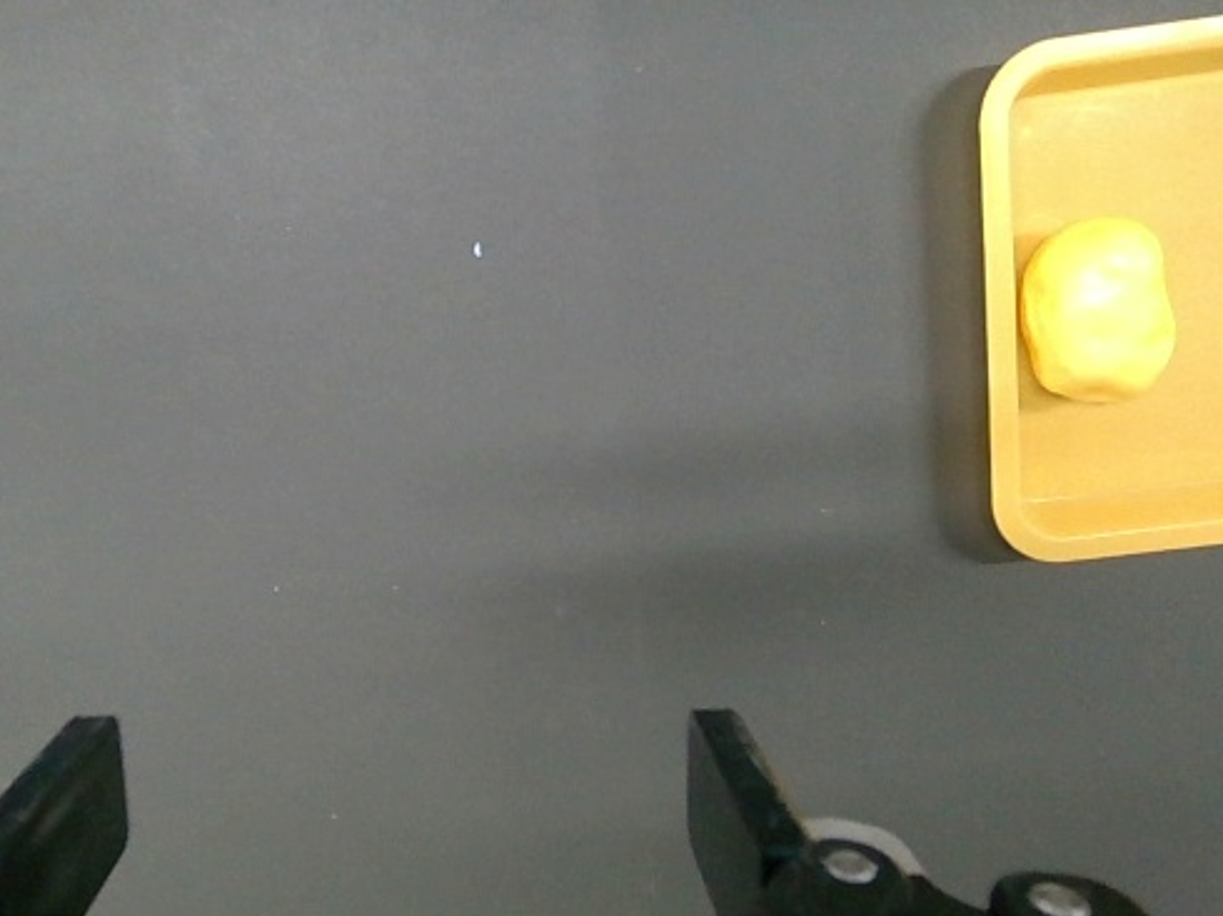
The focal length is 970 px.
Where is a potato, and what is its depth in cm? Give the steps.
Position in the image: (1096, 305)
Edge pixels: (1080, 223), (1111, 400)
Apparent size = sqrt((1111 - 1080)**2 + (400 - 223)**2) = 180 px
Real size ~ 8.7 cm
Depth = focal length * real size / apparent size = 970 * 8.7 / 180 = 46.9 cm
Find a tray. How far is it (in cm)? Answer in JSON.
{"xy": [1139, 512], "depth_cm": 50.9}
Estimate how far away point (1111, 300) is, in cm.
44.9
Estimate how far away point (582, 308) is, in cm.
50.9
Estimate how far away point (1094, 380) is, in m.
0.462
